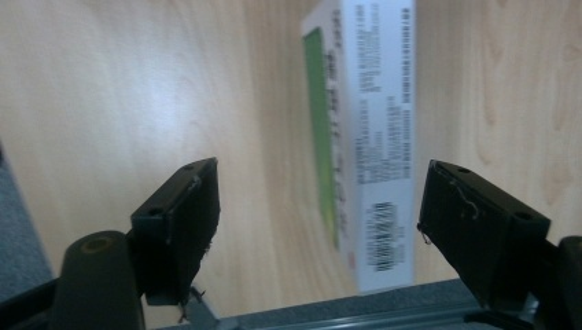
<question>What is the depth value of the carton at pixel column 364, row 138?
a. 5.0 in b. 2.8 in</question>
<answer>a</answer>
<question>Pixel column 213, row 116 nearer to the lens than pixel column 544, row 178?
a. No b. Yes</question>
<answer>b</answer>
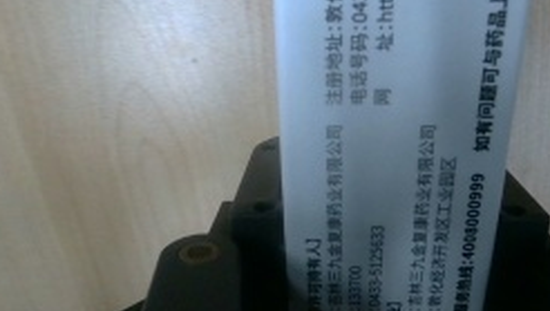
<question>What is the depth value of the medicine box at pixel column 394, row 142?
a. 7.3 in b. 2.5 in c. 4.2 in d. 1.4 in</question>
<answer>b</answer>
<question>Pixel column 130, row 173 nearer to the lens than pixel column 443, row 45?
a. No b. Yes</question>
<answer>a</answer>
